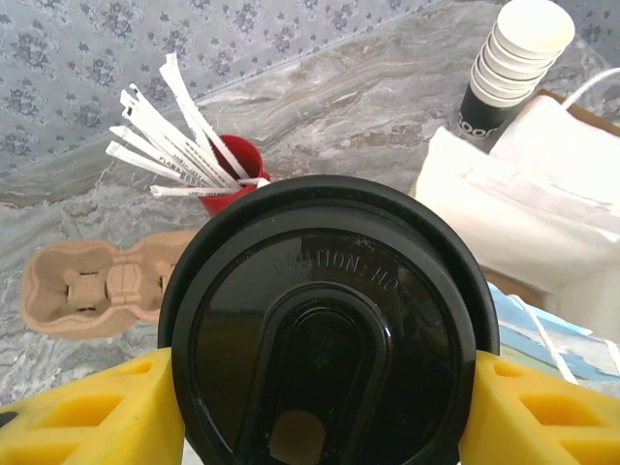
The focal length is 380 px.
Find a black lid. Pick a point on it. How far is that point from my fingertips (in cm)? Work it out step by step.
Where the fingertips would meet: at (320, 376), depth ≈ 9.3 cm
Black lid: at (327, 310), depth ≈ 8.5 cm
Ahead = object depth − fingertip depth = 8.5 − 9.3 = -0.8 cm
Right of the fingertips ≈ 0.2 cm
Down from the fingertips ≈ -1.8 cm
Distance = √(ahead² + right² + down²) = √((-0.8)² + 0.2² + (-1.8)²) = 2.0 cm
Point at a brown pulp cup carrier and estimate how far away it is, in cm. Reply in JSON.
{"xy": [89, 288], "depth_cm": 45.4}
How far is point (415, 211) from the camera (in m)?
0.093
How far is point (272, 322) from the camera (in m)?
0.085
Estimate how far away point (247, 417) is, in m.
0.084
